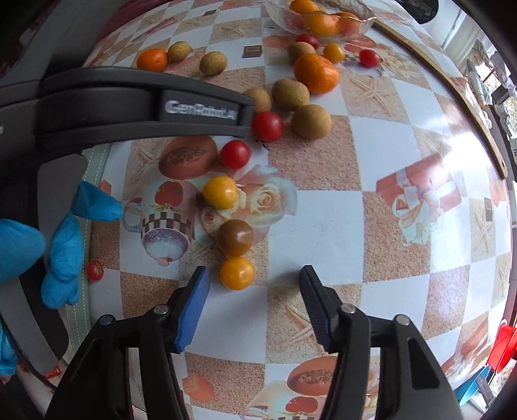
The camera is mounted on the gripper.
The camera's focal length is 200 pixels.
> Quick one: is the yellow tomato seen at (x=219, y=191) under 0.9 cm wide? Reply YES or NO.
NO
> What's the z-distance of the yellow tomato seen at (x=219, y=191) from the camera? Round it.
12 cm
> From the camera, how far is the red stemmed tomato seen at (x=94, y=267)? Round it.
13 cm
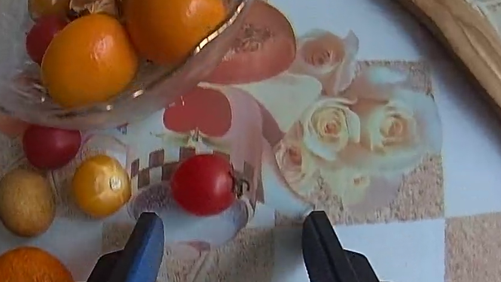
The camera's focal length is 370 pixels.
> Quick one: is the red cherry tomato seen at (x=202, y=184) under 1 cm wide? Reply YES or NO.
NO
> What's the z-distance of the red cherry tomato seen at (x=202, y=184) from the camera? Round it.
12 cm
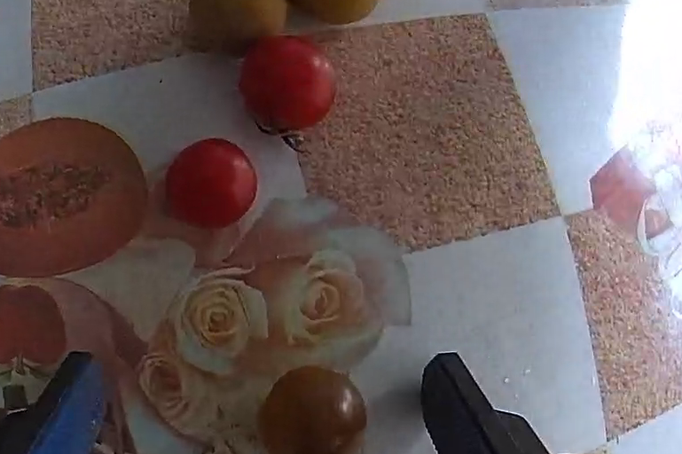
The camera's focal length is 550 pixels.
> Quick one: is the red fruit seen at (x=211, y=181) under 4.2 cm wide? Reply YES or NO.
YES
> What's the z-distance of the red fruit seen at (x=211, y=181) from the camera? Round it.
12 cm
